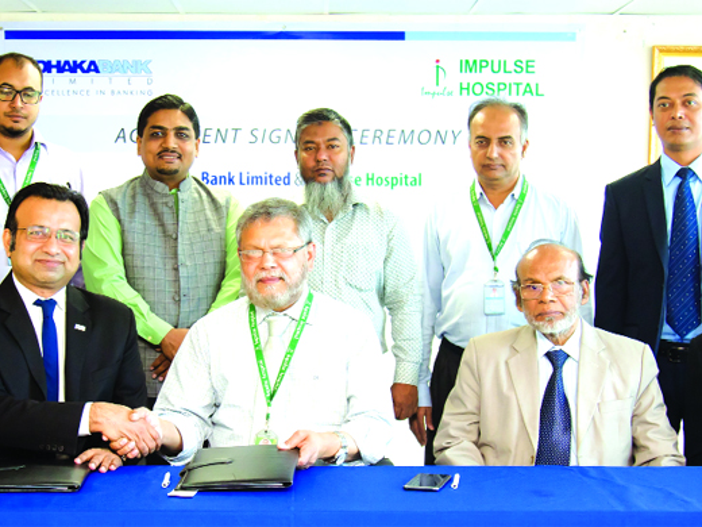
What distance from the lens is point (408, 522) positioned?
5.02ft

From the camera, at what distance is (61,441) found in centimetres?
200

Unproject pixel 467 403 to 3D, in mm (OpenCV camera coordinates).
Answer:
(391, 473, 2551)

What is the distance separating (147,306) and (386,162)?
2337 mm

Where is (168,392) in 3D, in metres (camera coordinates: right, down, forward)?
(-0.60, 0.42, 2.39)

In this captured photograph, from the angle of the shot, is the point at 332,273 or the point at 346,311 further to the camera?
the point at 332,273

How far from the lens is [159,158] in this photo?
308 cm

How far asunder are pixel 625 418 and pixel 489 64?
119 inches

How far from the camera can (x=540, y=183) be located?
4.99m

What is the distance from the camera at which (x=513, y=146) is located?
3.31 metres

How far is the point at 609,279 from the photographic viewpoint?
3251mm

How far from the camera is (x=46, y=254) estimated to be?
231cm

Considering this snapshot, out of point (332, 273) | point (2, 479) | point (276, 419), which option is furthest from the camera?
point (332, 273)

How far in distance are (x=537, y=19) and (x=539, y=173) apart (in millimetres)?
994

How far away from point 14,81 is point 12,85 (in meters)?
0.02

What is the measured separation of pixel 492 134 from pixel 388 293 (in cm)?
83

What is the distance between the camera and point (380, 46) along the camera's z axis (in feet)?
15.9

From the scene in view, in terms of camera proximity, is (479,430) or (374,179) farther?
(374,179)

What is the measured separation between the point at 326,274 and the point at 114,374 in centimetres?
106

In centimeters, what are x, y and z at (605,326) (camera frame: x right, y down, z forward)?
(107, 27, 324)

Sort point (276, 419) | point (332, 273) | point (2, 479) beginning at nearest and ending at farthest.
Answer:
1. point (2, 479)
2. point (276, 419)
3. point (332, 273)

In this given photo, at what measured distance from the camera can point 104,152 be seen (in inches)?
186

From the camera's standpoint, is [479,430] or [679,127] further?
[679,127]
